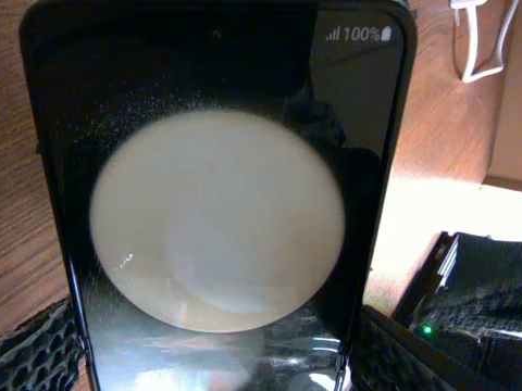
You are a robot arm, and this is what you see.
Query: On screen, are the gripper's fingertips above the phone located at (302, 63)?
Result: no
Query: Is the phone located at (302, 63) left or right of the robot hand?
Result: right
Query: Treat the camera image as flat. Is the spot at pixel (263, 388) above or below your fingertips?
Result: below
